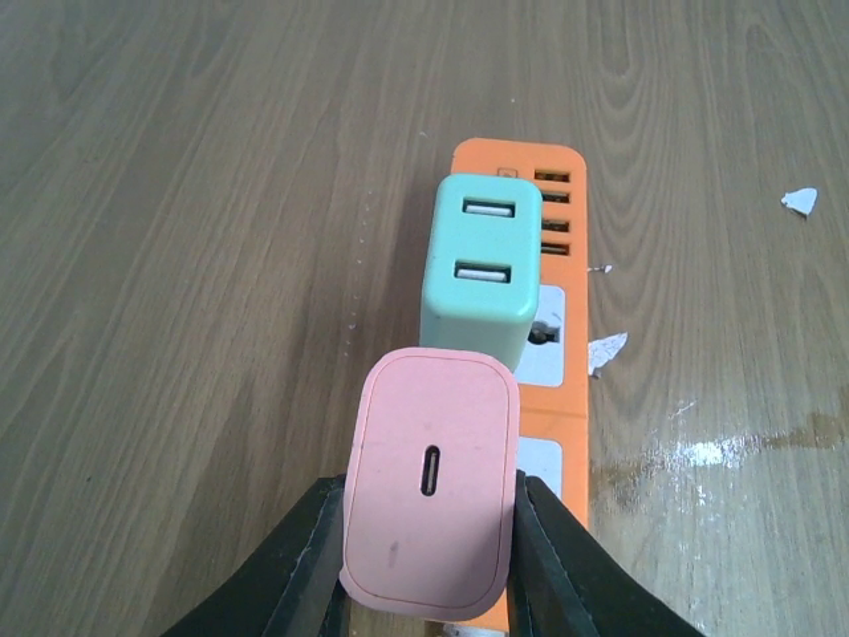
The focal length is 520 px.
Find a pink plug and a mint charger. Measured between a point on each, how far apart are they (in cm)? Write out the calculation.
Pink plug: pixel (430, 499), depth: about 8.3 cm
Mint charger: pixel (479, 260), depth: about 11.6 cm
Difference in the image plane: about 4.4 cm
Depth difference = 11.6 - 8.3 = 3.3 cm
Total distance = sqrt(difference in the image plane^2 + depth difference^2) = sqrt(4.4^2 + 3.3^2) = 5.5 cm
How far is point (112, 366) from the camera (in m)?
0.186
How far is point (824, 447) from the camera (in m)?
0.175
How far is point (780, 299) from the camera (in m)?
0.200
